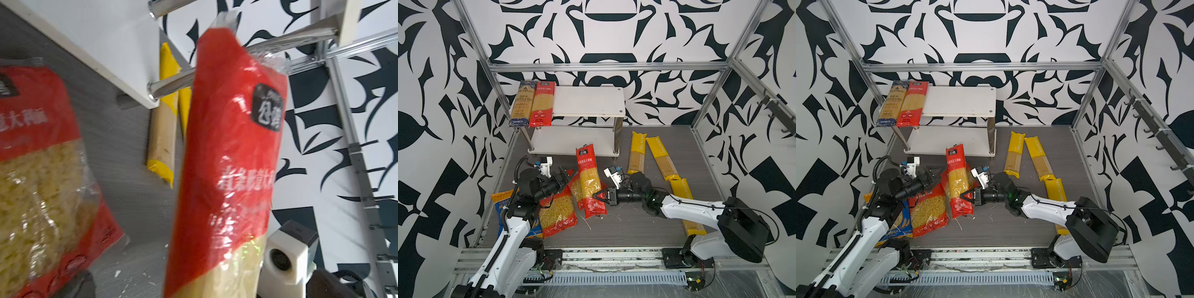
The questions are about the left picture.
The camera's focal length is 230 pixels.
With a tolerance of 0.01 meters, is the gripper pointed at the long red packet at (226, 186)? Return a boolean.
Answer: false
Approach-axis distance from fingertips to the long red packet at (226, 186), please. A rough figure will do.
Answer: 0.04 meters
